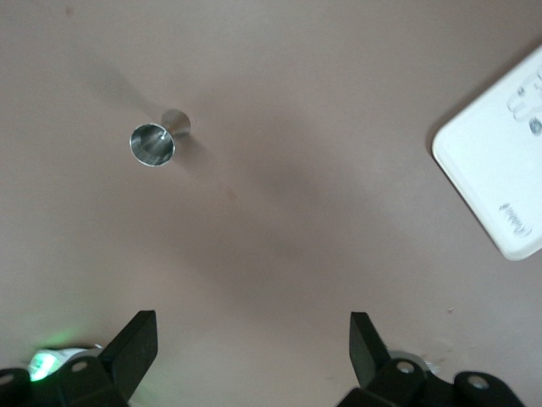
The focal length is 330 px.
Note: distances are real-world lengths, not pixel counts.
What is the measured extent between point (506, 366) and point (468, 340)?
0.459ft

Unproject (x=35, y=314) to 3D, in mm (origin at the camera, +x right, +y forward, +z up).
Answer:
(-424, 580, -191)

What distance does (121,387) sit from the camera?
12.5 cm

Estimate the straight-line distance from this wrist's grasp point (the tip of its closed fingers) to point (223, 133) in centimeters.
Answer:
35.2

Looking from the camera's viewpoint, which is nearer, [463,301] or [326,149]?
[326,149]

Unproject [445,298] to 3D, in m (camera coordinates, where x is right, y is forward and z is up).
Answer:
(0.330, 0.626, -0.176)

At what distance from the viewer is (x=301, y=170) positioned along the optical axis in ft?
1.64

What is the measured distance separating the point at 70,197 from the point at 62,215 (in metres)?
0.04

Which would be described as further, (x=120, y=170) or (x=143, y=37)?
(x=120, y=170)

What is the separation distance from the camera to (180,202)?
0.51 m

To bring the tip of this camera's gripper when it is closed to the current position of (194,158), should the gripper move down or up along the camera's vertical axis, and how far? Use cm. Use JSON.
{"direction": "up", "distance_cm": 13.4}

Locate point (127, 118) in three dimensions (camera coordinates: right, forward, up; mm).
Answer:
(-202, 452, 123)

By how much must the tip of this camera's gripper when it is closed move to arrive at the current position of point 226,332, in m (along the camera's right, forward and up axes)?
(-0.080, 0.462, -0.178)

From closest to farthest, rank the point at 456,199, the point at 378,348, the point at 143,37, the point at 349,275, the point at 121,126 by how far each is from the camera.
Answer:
the point at 378,348
the point at 143,37
the point at 121,126
the point at 456,199
the point at 349,275

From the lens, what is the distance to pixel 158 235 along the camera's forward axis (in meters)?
0.53

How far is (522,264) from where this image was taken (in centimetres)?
60.2

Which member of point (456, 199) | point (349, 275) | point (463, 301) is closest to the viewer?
point (456, 199)

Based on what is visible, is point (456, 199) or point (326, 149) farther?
point (456, 199)

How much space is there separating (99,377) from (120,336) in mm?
26

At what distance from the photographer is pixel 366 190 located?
0.52 metres

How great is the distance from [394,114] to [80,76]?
0.43 metres

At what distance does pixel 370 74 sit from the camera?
446 millimetres

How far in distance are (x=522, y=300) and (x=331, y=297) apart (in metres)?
0.38

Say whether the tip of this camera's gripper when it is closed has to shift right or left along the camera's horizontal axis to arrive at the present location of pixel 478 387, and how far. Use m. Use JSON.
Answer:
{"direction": "right", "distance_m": 0.068}

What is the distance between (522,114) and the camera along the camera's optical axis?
1.574ft

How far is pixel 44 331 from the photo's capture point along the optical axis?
597 millimetres

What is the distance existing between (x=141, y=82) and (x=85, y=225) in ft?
0.80
